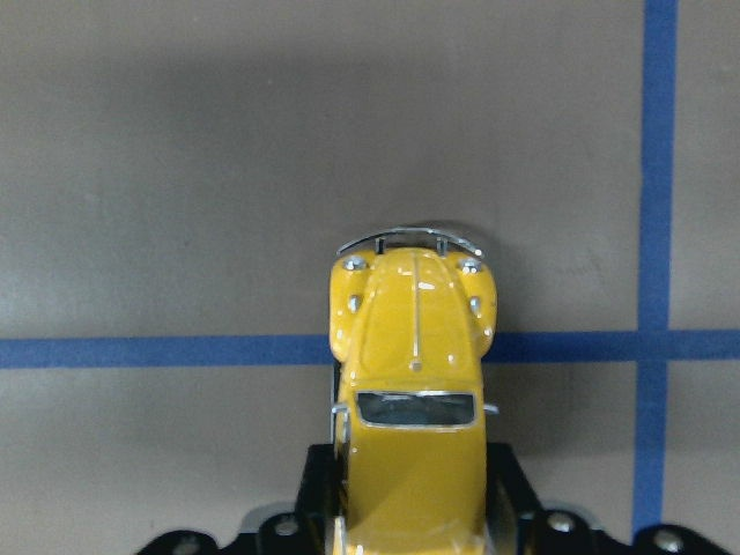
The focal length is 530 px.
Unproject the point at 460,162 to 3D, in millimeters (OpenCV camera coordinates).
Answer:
(27, -36, 169)

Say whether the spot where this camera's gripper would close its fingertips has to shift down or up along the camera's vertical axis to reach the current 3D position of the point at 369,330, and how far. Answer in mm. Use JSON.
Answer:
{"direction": "up", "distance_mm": 44}

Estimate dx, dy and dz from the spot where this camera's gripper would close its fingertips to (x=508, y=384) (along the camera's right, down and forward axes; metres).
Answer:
(0.032, -0.023, 0.015)

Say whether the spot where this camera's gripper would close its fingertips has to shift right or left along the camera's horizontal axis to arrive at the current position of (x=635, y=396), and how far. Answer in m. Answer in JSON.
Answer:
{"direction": "right", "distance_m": 0.074}

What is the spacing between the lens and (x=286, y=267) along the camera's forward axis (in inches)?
6.81

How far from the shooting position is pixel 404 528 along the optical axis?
0.13m

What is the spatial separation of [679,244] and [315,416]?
0.13 metres

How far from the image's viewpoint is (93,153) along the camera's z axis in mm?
170

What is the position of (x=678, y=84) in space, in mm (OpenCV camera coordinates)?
(95, -60, 166)

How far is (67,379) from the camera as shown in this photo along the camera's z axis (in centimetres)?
17.7

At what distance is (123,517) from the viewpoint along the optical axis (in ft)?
0.59

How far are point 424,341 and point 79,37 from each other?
0.14 m

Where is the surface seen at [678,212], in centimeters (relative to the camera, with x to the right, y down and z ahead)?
(9.6, -2.1, 17.0)

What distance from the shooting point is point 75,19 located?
166mm

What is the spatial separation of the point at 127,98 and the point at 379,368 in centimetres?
11.6

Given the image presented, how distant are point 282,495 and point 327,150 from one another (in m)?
0.12

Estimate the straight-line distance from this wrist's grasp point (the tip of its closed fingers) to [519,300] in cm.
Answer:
6.3

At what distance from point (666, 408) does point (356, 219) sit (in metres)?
0.12

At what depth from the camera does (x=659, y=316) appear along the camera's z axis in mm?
173

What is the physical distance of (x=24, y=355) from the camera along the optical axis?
0.18m

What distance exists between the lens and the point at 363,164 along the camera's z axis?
170 mm

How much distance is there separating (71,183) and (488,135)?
0.13 metres
